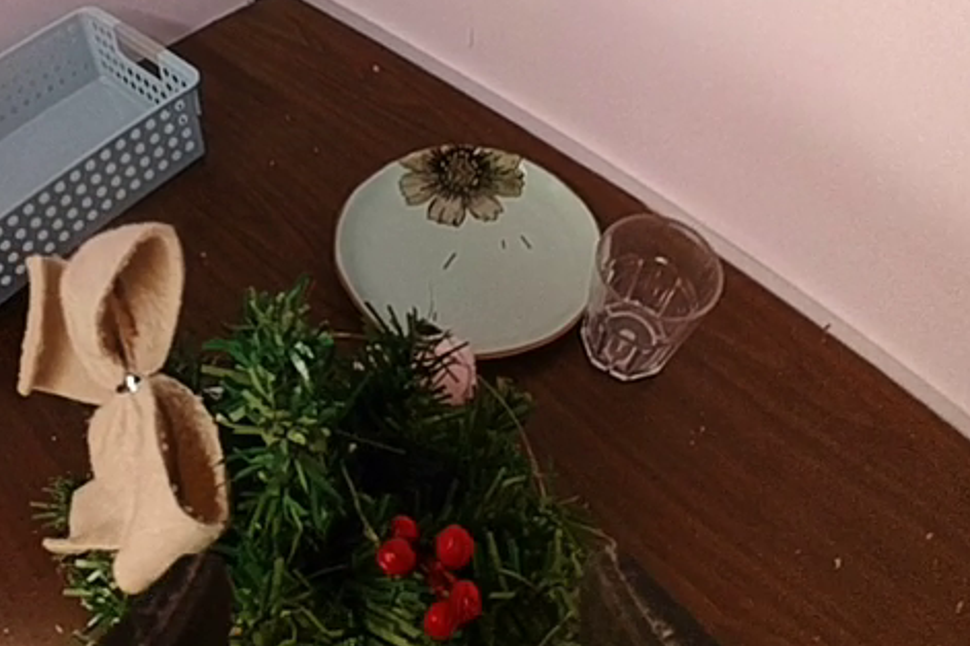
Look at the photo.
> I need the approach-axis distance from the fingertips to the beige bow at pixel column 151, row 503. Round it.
Around 4 cm.
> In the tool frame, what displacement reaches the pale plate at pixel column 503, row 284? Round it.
8 cm right, 16 cm down, 38 cm forward.
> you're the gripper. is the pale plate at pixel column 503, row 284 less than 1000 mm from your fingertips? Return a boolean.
True
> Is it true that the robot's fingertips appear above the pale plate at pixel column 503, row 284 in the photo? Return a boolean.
False.
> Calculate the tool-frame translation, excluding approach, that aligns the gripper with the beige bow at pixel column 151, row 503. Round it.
6 cm left, 3 cm down.
